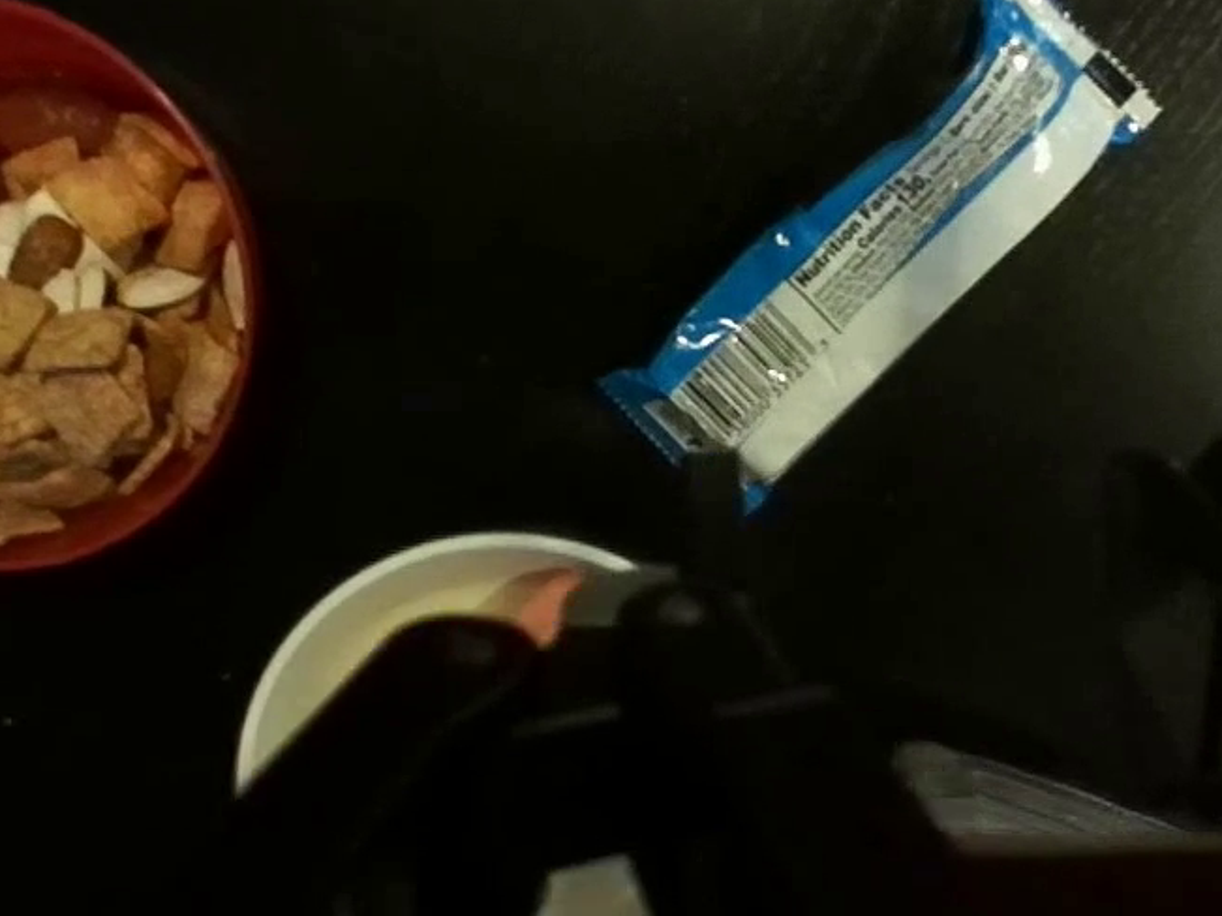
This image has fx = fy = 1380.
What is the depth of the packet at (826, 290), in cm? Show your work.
Real size ≈ 13.6 cm
Opposite edges: (664, 453), (1083, 34)
Apparent size = √((1083 - 664)² + (453 - 34)²) = 593 px
Depth = focal length · real size / apparent size = 1380 · 13.6 / 593 = 31.6 cm
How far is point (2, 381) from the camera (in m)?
0.290
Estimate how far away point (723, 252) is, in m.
0.330
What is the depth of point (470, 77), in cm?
32.2
